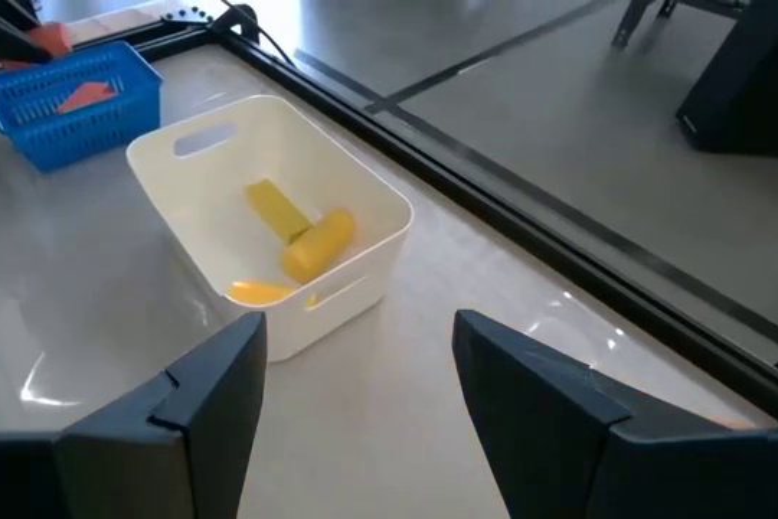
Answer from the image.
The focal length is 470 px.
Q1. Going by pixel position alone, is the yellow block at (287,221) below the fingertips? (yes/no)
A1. no

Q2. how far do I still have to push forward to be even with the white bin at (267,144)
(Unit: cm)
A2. roughly 33.0 cm

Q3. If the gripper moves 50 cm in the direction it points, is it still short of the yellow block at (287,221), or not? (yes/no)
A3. no

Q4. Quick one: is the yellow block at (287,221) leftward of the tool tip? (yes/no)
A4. yes

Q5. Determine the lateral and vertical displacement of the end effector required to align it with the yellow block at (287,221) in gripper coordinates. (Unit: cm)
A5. left by 4.4 cm and down by 5.5 cm

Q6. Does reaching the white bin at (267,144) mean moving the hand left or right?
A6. left

